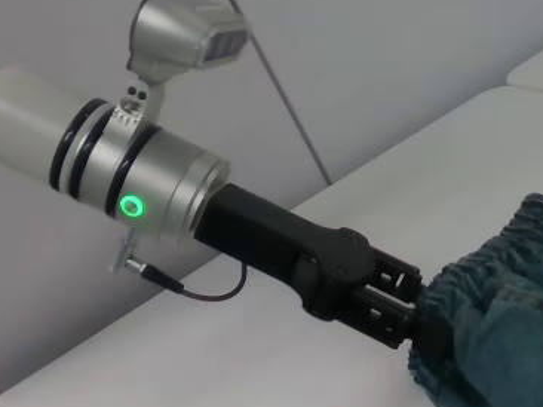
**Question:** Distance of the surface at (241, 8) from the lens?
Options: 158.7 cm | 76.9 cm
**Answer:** 76.9 cm

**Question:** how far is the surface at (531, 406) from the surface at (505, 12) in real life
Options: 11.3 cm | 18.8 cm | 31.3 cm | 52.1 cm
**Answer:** 52.1 cm

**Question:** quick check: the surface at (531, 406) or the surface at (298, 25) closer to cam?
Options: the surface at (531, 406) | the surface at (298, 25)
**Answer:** the surface at (531, 406)

